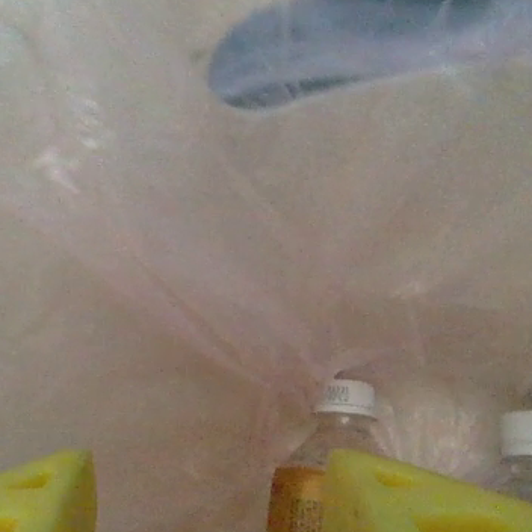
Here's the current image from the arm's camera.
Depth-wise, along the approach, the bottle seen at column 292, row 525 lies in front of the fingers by 11.6 cm.
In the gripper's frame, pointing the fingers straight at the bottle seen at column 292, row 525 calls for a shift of 3.9 cm to the right and 15.1 cm down.
